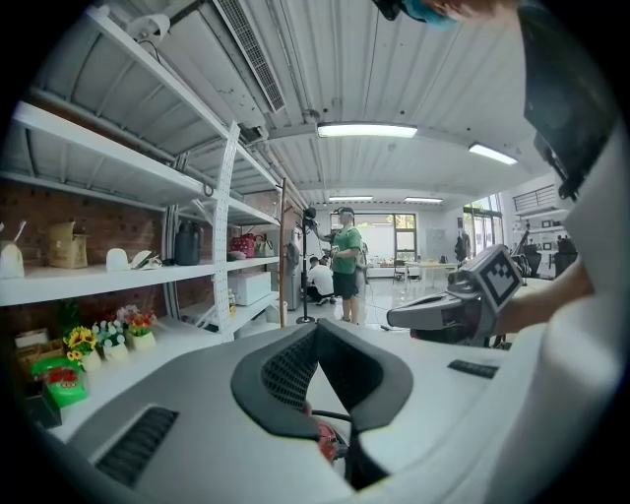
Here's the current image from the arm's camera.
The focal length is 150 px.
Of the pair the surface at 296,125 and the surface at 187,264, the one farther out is the surface at 296,125.
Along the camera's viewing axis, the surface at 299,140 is 2.0 metres out.
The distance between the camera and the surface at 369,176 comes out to 3.3 metres.
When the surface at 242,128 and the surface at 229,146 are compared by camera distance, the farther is the surface at 242,128.
